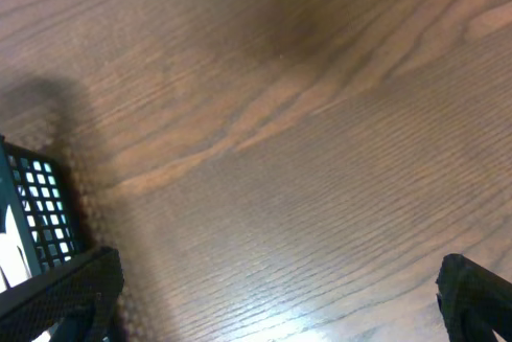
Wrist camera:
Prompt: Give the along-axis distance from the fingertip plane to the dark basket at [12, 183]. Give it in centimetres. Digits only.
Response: 13.4

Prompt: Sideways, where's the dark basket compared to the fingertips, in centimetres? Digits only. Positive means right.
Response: -18.9

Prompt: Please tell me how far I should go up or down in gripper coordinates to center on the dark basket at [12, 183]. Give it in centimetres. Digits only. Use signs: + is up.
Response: -4.8

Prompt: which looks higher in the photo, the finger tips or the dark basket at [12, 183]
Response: the dark basket at [12, 183]

